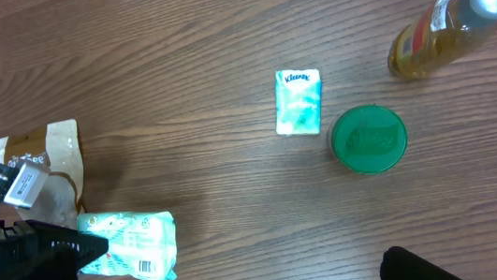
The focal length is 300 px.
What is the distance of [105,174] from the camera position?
0.43 metres

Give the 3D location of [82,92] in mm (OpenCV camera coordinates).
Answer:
(-244, -69, 436)

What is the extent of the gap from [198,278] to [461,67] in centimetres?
41.6

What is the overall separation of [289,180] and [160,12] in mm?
283

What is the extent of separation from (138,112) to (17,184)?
7.23 inches

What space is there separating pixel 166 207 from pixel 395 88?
33.0 centimetres

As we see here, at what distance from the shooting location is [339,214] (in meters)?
0.38

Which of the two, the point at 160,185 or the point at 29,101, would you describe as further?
the point at 29,101

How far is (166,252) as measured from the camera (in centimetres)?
31.2

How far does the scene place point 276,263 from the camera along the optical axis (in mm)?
393

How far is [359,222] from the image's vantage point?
0.37 m

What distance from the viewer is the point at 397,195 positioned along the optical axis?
363 mm

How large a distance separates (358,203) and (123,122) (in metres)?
0.33

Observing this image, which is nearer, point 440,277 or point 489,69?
point 440,277

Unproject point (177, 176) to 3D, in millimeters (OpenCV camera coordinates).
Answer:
(-98, 50, 413)

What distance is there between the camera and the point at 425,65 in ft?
0.96

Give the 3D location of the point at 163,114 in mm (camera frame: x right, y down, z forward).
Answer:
(-116, -36, 414)

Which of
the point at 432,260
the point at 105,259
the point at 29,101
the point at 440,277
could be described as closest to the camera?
the point at 440,277

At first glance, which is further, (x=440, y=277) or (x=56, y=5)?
(x=56, y=5)

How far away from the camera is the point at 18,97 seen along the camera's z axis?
0.46m

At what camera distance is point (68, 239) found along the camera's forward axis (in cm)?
29.3

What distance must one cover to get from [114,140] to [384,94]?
0.36 meters

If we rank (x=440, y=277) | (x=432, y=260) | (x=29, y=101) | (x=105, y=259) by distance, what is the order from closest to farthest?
(x=440, y=277)
(x=105, y=259)
(x=432, y=260)
(x=29, y=101)
